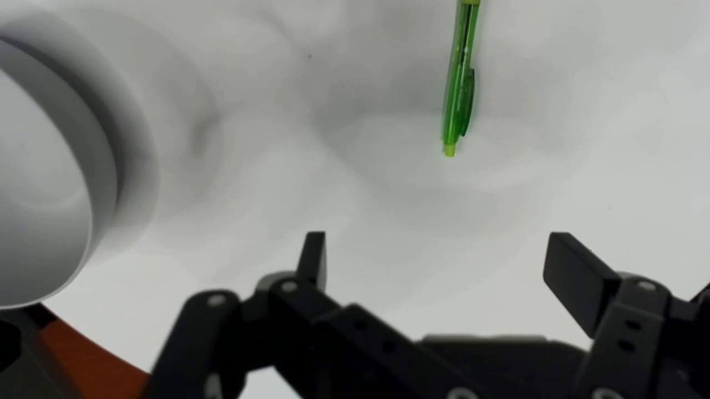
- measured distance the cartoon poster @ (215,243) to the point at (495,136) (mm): not in view
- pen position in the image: (460,83)
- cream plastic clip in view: NO
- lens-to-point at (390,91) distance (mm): 248
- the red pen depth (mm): not in frame
